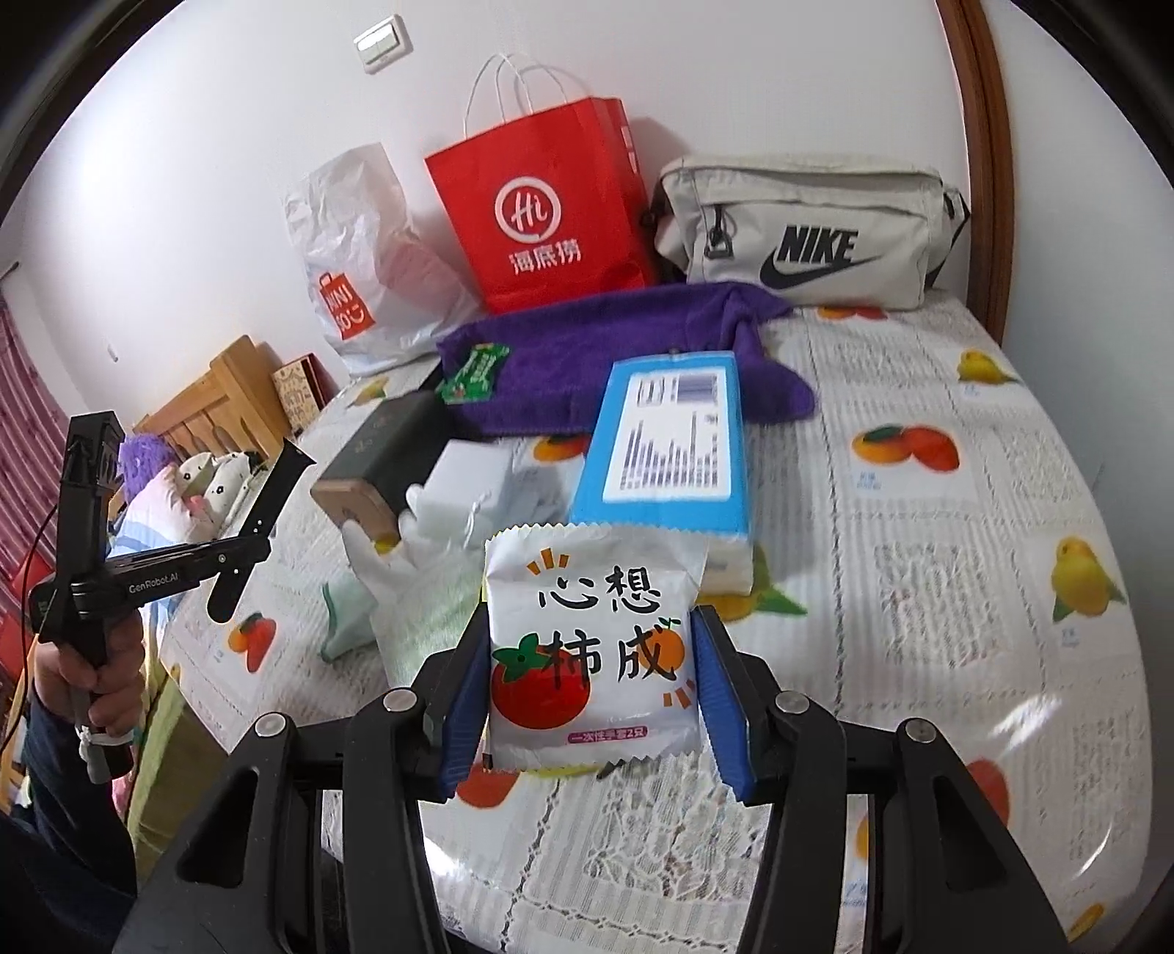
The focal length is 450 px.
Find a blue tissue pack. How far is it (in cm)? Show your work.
Location: (666, 459)
Edges: (579, 482), (746, 471)
Span in the image = √((746 − 579)² + (482 − 471)²) = 167 px
Real span ≈ 8.7 cm
Depth = focal length × real span / span in the image = 450 × 8.7 / 167 = 23.4 cm
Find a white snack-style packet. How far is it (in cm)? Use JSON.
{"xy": [593, 680], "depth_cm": 9.5}
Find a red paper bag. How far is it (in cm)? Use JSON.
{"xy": [544, 197], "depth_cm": 43.6}
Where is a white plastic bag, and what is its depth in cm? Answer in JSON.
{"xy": [385, 296], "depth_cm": 49.6}
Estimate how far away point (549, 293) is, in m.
0.533
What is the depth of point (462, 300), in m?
0.571
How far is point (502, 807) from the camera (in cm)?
17.9
